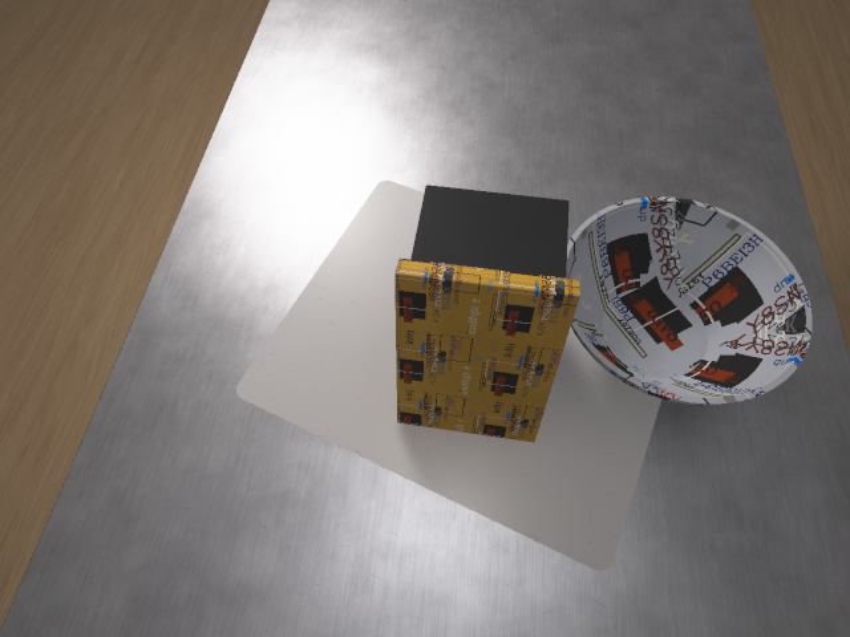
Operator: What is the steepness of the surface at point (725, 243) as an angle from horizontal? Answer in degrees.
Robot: 60°.
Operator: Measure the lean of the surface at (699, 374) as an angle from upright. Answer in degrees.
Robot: 43°.
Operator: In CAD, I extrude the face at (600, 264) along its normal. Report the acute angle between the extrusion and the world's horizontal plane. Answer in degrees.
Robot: 38°.
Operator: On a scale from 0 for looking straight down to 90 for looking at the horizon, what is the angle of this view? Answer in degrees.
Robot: 30°.
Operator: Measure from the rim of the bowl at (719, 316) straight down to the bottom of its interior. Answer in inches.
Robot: 3 inches.
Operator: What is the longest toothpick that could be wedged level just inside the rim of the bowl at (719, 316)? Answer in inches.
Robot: 8 inches.
